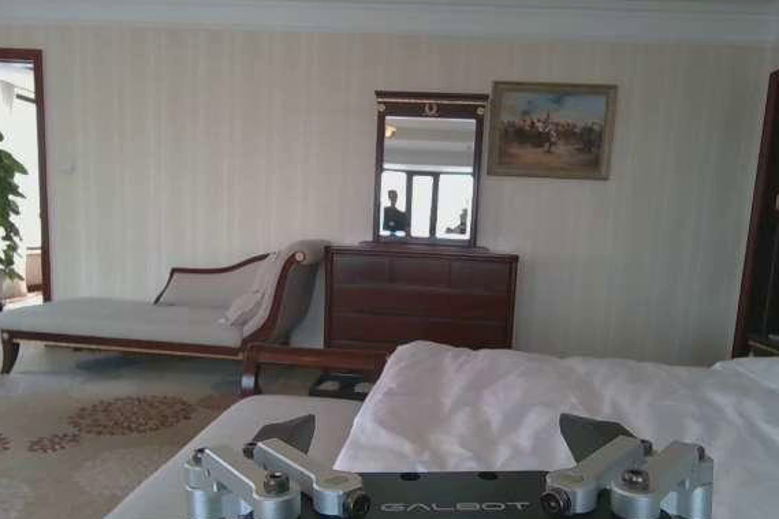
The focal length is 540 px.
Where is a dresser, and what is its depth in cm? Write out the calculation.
Pixel: (394, 294)
Edge pixels: (327, 295), (515, 298)
Span in the image = √((515 − 327)² + (298 − 295)²) = 188 px
Actual span ≈ 111.9 cm
Depth = focal length × actual span ÷ span in the image = 540 × 111.9 ÷ 188 = 321.4 cm
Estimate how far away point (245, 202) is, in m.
3.672
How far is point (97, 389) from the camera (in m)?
2.965
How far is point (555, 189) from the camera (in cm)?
357.5
